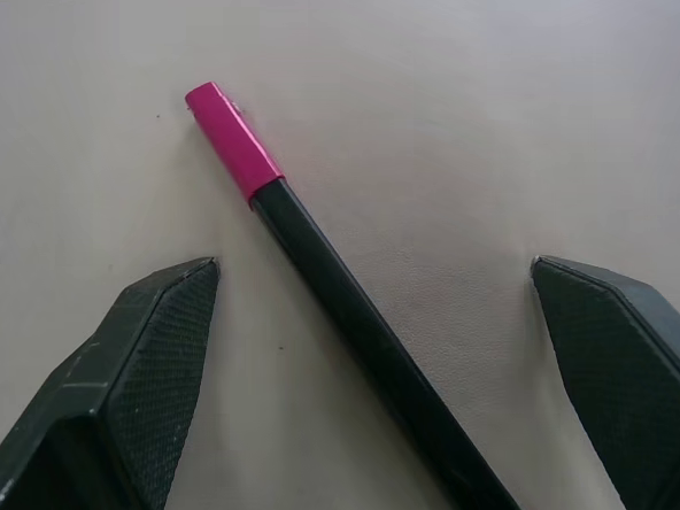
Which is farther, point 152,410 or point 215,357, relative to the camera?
point 215,357

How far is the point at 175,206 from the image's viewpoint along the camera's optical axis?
0.105 metres

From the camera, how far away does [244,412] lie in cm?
9.0

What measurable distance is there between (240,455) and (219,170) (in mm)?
64

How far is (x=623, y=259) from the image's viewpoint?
0.342ft

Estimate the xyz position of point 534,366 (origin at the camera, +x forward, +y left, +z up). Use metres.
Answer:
(0.095, -0.041, -0.024)

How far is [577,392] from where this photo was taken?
7.9cm

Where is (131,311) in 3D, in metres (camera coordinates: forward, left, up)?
(0.069, 0.032, -0.009)

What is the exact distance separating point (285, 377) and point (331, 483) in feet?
0.072

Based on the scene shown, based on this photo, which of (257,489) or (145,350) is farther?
(257,489)

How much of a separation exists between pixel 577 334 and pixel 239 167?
0.252 ft

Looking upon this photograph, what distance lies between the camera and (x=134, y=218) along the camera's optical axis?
0.341 ft

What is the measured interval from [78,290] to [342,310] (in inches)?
2.27

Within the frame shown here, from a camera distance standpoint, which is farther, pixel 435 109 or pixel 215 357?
pixel 435 109

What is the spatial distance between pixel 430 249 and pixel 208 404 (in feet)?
0.189

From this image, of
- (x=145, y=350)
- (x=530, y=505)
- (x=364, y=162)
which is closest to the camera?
(x=145, y=350)

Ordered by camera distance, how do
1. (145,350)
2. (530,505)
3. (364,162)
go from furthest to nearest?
(364,162) > (530,505) > (145,350)

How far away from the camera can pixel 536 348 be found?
0.096 metres

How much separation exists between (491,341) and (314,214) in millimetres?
48

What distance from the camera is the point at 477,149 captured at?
0.372 feet

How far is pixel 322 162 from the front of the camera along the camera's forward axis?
0.109 metres

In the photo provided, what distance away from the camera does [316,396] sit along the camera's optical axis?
91 mm

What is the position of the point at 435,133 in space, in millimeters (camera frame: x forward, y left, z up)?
(114, -24, 31)
